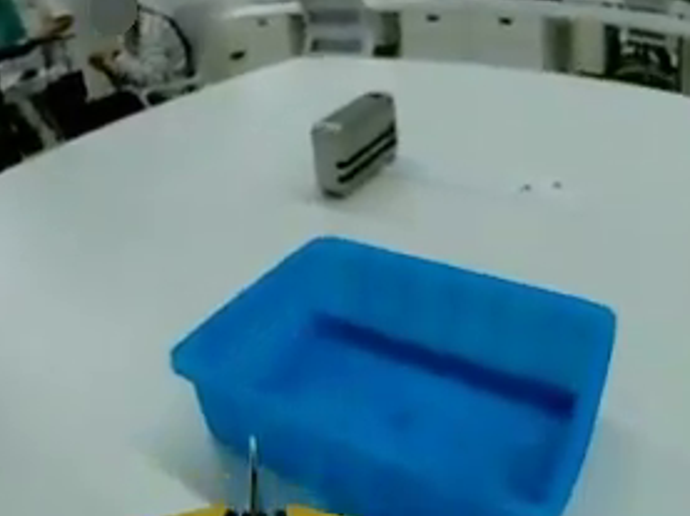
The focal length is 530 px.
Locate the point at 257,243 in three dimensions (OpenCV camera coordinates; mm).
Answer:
(-67, -11, 404)

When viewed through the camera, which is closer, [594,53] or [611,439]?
[611,439]

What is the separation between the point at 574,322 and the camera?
22.8 centimetres

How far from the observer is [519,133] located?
0.60m

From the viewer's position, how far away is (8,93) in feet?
5.79

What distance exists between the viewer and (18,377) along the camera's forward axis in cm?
27.4

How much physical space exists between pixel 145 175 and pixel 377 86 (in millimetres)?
452

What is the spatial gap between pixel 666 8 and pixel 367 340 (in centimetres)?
476.6

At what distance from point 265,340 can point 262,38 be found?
3361 millimetres

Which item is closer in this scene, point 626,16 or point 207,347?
point 207,347

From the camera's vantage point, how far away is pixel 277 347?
10.83 inches

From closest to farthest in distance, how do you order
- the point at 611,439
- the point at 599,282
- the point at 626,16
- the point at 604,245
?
1. the point at 611,439
2. the point at 599,282
3. the point at 604,245
4. the point at 626,16

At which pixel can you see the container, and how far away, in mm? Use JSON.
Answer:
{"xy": [407, 375], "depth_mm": 268}

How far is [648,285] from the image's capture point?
32.2 centimetres

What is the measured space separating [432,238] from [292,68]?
791mm

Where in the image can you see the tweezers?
(250,492)

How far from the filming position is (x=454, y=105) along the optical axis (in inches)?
28.07

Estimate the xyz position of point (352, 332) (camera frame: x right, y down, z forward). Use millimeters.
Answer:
(5, 42, 295)

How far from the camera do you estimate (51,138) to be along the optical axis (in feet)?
6.82
